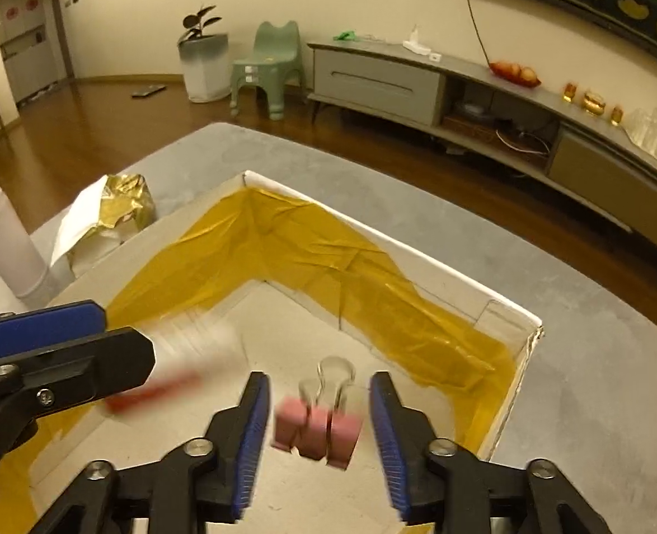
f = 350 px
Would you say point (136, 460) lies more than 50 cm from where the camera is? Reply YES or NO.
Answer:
NO.
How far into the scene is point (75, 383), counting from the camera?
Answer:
~7 cm.
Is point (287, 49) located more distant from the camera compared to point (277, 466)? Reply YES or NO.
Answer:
YES.
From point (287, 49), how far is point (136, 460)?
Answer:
~193 cm.
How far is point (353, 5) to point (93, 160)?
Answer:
~163 cm.
